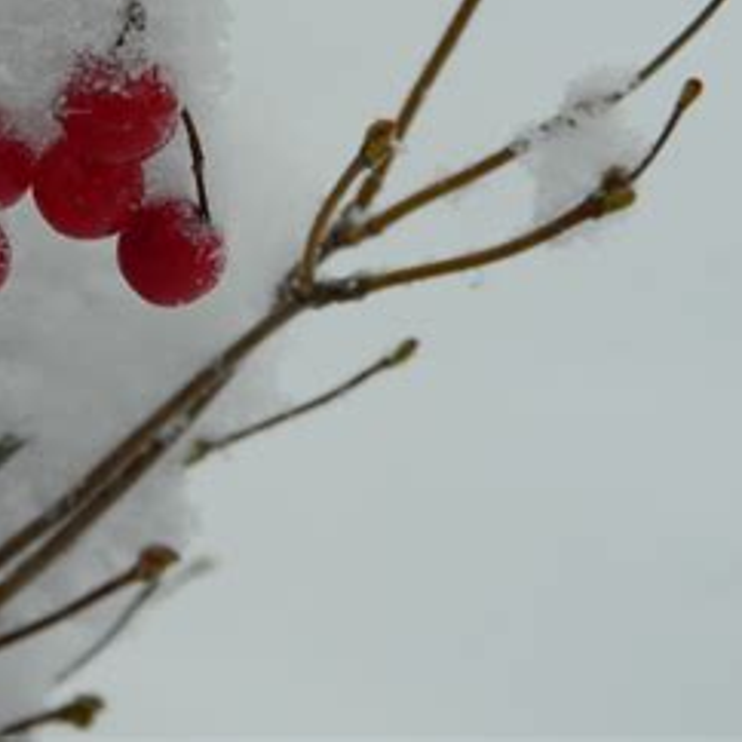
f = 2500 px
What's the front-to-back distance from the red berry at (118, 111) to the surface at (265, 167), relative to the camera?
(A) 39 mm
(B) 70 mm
B

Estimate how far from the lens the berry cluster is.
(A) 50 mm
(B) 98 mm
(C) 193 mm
C

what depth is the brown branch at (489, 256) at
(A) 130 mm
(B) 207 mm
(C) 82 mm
B

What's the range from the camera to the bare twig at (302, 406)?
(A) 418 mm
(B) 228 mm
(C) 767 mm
B

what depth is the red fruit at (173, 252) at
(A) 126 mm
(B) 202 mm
B

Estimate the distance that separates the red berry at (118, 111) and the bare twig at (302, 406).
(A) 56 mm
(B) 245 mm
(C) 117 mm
A

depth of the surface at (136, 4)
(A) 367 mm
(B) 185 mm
B

